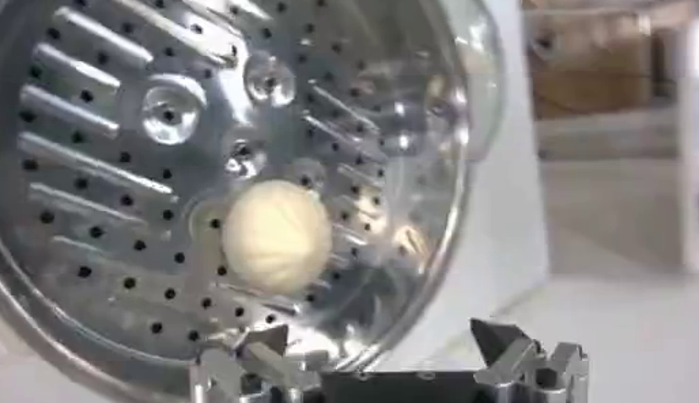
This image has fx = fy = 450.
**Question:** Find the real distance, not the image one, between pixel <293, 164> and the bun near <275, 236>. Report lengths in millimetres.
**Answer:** Around 72 mm.

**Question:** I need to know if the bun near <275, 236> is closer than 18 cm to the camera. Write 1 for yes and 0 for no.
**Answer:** 0

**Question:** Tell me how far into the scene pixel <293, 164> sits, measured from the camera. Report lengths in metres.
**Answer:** Roughly 0.325 m from the viewpoint.

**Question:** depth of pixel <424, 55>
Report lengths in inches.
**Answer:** 13.0 in, roughly.

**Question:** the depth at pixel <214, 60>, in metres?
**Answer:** About 0.289 m from the camera.

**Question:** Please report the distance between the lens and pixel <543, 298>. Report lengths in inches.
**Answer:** Maybe 27.6 in.

